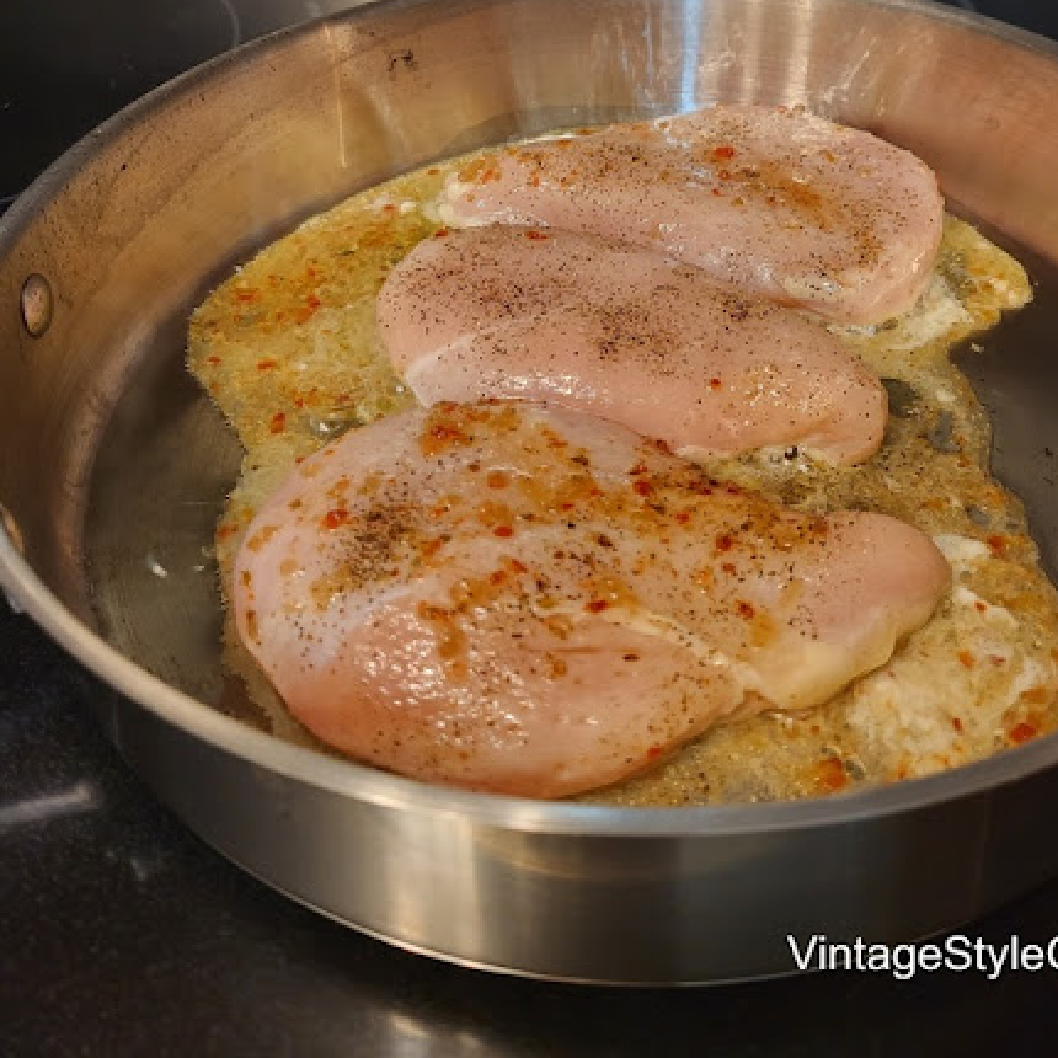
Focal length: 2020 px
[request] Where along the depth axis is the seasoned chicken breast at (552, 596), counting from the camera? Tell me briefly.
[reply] Roughly 0.49 m from the viewpoint.
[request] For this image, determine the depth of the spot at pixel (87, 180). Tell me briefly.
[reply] Somewhere near 0.59 m.
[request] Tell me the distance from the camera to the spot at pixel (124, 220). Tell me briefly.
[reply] I'd say 0.61 m.
